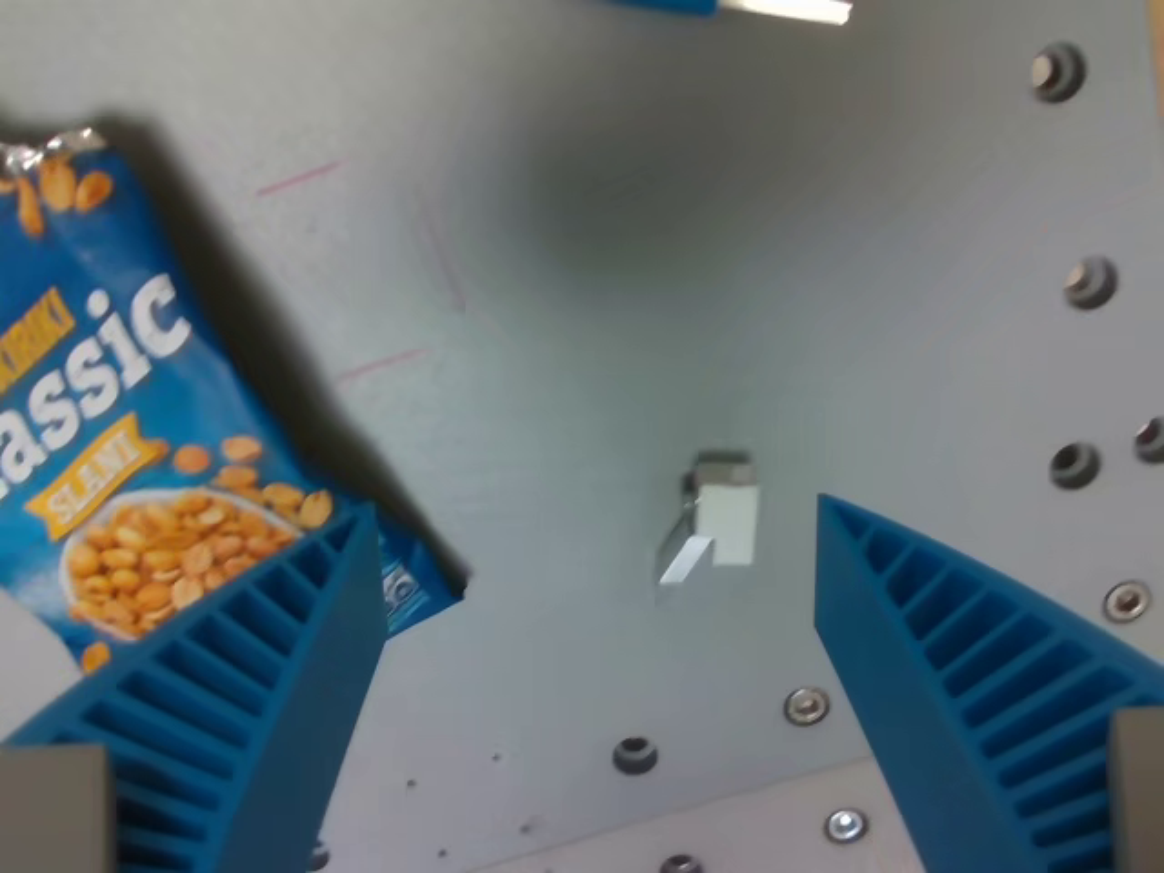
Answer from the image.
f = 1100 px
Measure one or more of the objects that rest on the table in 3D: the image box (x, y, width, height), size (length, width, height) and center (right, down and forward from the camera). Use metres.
1. small white plastic block: [693, 462, 67, 104], [0.031, 0.022, 0.022], [0.051, 0.027, 0.398] m

